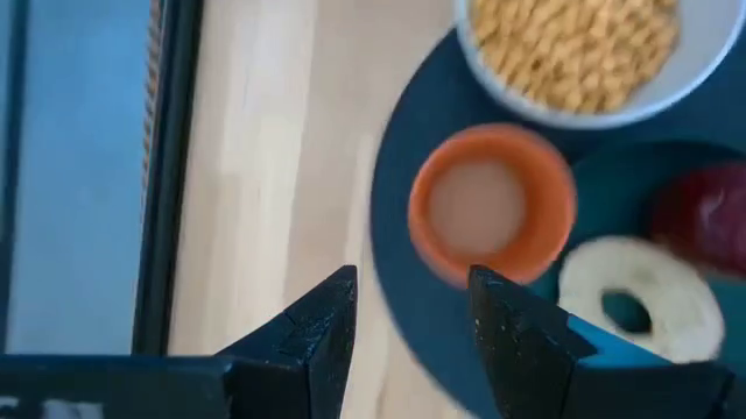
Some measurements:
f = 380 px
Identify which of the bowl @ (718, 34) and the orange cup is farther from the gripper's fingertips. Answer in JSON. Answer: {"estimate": "bowl"}
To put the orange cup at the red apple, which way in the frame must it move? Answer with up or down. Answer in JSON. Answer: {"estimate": "down"}
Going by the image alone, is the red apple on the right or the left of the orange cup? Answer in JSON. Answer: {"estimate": "right"}
